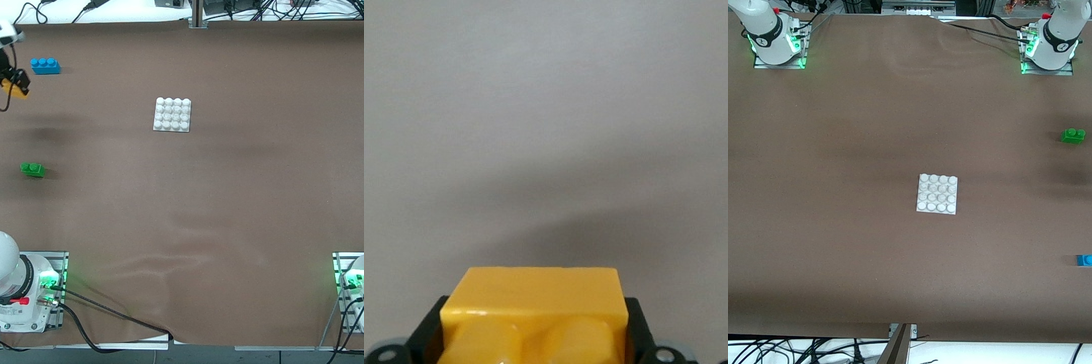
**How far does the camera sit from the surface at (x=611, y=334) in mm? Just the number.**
125

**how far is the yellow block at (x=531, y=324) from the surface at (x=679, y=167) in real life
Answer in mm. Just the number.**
248

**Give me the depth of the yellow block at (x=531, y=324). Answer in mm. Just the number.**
127

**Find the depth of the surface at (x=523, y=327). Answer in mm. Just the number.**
128

